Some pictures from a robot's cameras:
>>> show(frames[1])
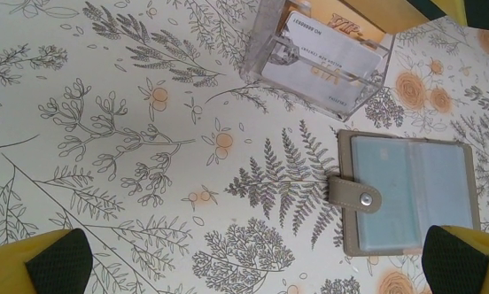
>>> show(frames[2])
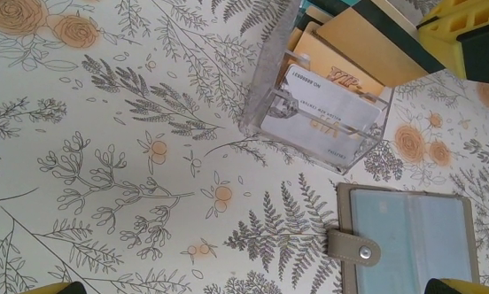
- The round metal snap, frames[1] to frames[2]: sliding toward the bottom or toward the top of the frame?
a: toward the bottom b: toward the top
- a
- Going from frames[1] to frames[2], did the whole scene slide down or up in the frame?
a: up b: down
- b
